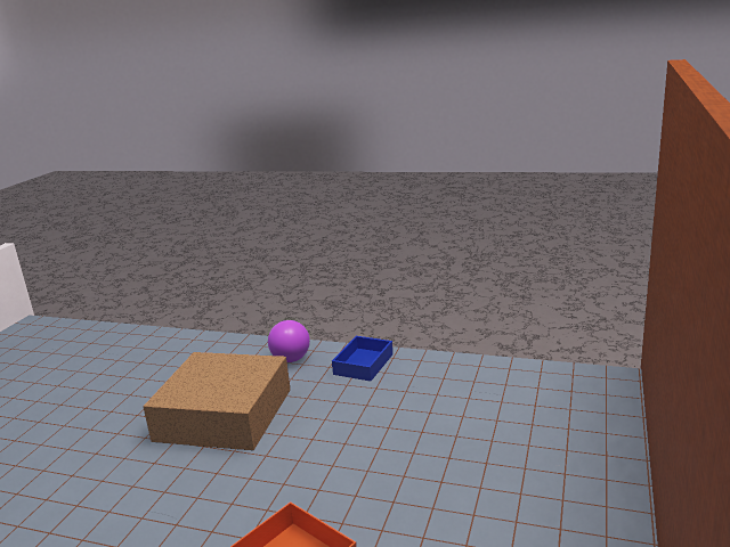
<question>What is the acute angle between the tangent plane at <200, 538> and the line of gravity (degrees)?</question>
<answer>90</answer>
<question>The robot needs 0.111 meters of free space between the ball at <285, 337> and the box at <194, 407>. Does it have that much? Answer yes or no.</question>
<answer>No.</answer>
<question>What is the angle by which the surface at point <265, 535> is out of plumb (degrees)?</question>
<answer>0</answer>
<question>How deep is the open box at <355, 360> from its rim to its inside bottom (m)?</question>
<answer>0.021</answer>
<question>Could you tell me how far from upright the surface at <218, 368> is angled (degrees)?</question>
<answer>90</answer>
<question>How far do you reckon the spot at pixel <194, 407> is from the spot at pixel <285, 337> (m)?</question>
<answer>0.211</answer>
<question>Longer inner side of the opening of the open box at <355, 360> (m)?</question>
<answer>0.080</answer>
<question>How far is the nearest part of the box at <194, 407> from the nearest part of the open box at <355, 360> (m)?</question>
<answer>0.072</answer>
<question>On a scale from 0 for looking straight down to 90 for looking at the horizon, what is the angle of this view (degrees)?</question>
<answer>68</answer>
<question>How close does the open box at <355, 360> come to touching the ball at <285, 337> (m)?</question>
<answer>0.054</answer>
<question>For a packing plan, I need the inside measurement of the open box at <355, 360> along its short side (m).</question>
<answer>0.058</answer>
